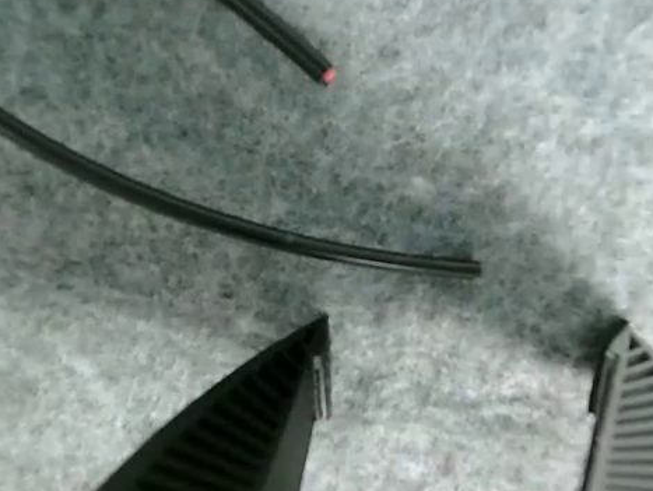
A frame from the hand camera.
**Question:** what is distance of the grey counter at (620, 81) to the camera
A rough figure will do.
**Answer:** 10 centimeters

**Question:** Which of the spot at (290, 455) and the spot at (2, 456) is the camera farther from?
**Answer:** the spot at (2, 456)

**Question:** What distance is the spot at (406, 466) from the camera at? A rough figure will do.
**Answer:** 12 centimeters

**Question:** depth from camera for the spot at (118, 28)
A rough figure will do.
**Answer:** 11 centimeters

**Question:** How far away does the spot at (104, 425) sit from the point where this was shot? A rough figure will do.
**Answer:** 12 centimeters

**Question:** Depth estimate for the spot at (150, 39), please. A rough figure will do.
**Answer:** 11 centimeters

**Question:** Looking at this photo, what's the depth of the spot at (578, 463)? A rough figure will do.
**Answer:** 12 centimeters

